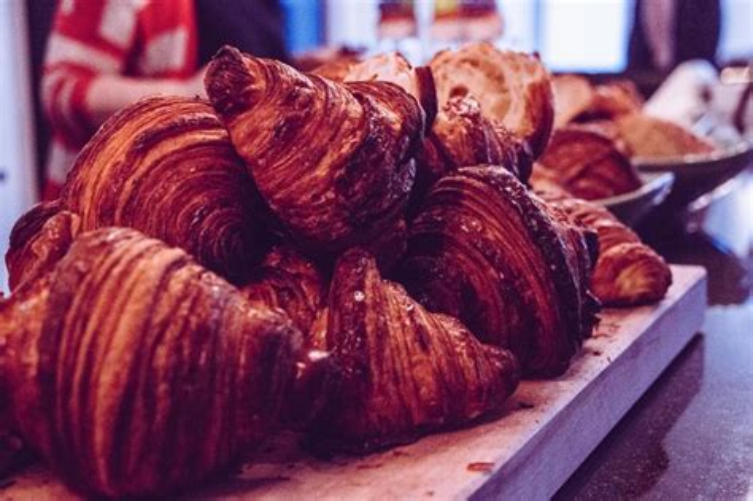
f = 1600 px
- gripper aperture needed for the baked pastry at (320, 147)?
- roughly 3.0 inches
- How far does the baked pastry at (320, 147) lie from the point of view of this shot?
- roughly 29.8 inches
